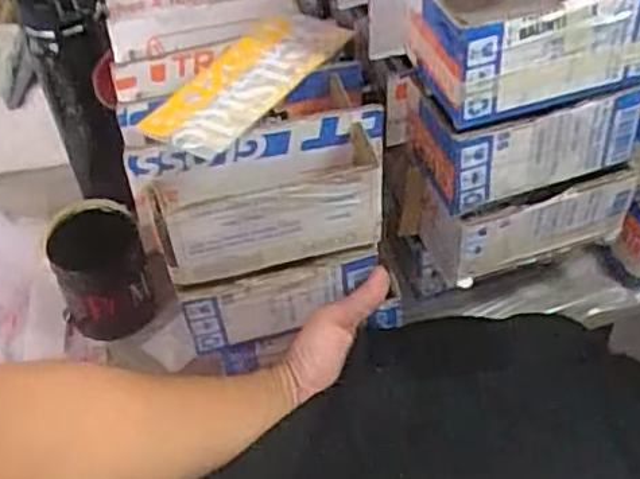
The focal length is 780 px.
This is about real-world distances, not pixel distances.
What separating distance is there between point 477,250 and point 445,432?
165 millimetres

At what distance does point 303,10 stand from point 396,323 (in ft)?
0.93

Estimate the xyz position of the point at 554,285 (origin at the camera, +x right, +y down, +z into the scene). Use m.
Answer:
(0.223, 0.044, 0.754)

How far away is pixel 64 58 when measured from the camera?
732 millimetres

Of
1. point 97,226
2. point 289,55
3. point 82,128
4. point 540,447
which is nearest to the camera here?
point 540,447

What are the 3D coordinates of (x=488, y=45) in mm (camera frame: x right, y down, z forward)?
(107, -124, 501)

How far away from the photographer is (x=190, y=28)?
2.245 feet

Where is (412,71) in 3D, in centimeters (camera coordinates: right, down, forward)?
(7.1, -12.9, 60.4)

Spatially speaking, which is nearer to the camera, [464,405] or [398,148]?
[464,405]

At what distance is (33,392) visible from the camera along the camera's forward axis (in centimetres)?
43.0

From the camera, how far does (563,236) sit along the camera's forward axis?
66.5 cm

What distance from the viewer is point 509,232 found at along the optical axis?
0.63 meters

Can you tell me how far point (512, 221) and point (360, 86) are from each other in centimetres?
16.1

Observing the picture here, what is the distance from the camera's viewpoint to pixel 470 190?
591 millimetres

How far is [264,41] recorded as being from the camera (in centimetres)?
64.4

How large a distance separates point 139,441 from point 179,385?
5.5 cm

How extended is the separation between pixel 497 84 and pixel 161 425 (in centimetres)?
31.4

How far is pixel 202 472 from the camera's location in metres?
0.50

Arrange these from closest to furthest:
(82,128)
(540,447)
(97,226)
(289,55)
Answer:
(540,447), (289,55), (97,226), (82,128)

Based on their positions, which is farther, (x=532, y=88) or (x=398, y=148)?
(x=398, y=148)

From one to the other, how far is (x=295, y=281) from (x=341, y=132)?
0.380 feet

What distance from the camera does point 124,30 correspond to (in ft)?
2.29

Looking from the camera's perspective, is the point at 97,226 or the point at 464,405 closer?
the point at 464,405
